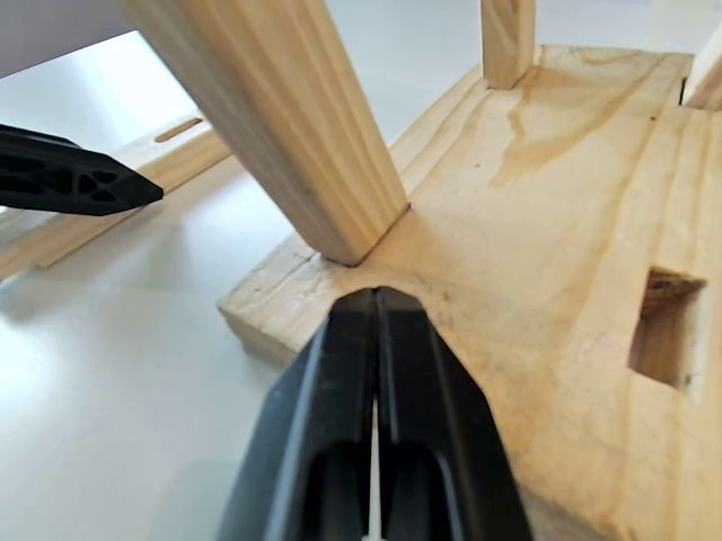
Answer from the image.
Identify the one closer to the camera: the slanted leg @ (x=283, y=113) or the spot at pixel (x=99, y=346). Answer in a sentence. It looks like the slanted leg @ (x=283, y=113) is nearer.
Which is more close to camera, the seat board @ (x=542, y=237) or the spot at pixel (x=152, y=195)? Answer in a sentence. The nearer one is the seat board @ (x=542, y=237).
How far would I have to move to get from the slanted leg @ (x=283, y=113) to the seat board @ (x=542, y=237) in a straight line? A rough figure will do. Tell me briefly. Close to 9 cm.
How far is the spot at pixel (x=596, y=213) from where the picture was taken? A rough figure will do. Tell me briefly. Looks like 11 cm.
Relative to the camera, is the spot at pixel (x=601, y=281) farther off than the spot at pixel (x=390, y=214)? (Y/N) N
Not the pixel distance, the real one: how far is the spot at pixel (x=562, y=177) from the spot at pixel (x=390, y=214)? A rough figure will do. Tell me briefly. Approximately 7 cm.
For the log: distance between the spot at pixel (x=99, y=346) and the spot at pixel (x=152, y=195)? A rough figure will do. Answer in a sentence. It comes to 9 cm.
